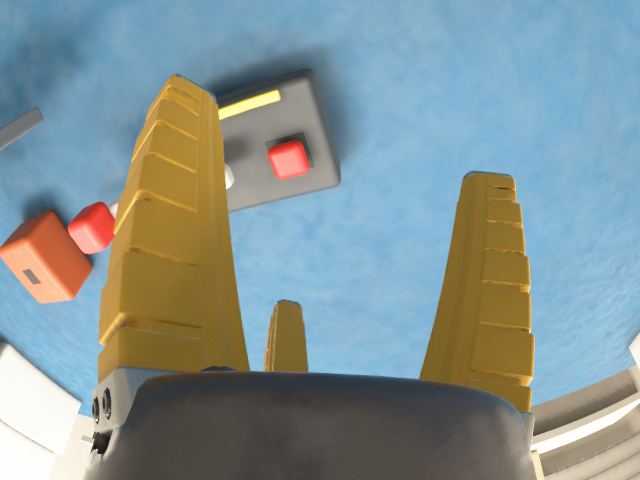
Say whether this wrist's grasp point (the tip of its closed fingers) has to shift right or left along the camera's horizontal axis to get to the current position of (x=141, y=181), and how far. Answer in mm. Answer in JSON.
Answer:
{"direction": "left", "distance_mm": 37}

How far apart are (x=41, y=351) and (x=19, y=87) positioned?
98.3 centimetres

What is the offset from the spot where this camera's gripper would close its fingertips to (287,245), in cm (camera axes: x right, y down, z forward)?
(-4.6, 2.1, 30.8)

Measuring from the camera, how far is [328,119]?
1.081ft

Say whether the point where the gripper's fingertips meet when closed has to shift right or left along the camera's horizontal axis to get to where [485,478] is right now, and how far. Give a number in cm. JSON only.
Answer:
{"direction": "right", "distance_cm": 1.7}

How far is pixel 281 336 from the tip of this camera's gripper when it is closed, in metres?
0.06

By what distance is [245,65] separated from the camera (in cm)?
29.2

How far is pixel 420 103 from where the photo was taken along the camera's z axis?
1.025ft

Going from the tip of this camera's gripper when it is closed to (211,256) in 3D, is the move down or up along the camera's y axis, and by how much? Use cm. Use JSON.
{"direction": "down", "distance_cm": 1.6}

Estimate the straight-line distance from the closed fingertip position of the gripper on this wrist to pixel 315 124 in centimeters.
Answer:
17.1

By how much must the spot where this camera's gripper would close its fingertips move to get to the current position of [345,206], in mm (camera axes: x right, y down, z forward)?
(31, -29, 265)

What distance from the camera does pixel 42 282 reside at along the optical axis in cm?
39.3

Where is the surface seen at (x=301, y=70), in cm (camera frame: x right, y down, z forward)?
(-1.8, -16.3, 27.9)

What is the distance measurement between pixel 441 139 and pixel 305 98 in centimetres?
16.9

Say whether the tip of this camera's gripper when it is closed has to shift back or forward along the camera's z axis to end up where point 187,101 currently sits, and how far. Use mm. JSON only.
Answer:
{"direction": "back", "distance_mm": 50}

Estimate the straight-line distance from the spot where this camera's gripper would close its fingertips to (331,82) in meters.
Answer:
0.23

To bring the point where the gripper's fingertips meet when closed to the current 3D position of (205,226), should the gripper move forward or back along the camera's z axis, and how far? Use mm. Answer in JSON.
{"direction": "back", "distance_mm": 70}

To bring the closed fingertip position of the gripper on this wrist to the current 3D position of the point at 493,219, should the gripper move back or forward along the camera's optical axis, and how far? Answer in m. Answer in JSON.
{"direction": "back", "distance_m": 0.044}

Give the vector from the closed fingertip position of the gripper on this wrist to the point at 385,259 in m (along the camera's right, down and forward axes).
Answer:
(0.093, 0.041, 0.320)

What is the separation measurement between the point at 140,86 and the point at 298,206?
24.6cm
